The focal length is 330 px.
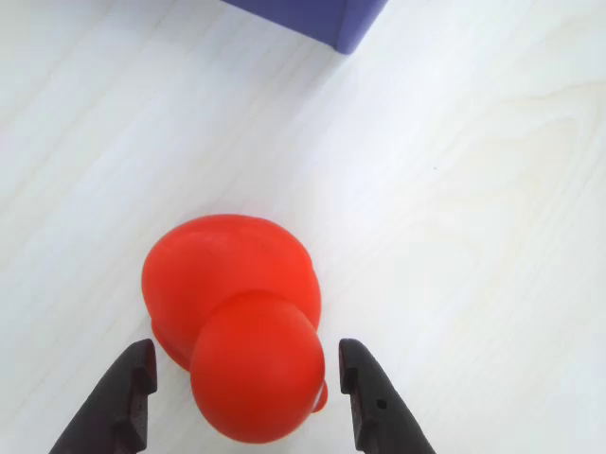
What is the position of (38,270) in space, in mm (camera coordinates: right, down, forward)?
(-96, 9, 133)

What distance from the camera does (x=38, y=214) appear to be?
0.135 metres

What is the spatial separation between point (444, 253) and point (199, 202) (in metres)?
0.107

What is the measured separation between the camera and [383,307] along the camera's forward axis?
138 mm

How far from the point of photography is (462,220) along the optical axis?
144mm

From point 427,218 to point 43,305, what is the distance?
6.43 inches

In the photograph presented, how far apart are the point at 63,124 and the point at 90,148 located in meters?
0.015

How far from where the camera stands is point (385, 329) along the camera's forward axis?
0.136m

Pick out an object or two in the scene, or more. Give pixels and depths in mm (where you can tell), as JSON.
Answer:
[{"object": "red duck", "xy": [236, 322]}, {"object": "box", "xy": [312, 17]}, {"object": "bench", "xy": [473, 235], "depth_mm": 144}]

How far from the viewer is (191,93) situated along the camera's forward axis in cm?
14.1

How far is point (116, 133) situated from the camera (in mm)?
139

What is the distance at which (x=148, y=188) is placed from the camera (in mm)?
138

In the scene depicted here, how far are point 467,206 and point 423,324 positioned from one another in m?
0.056

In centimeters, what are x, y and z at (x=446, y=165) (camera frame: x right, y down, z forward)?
(7.5, -3.7, 14.6)

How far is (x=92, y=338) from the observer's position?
130 mm
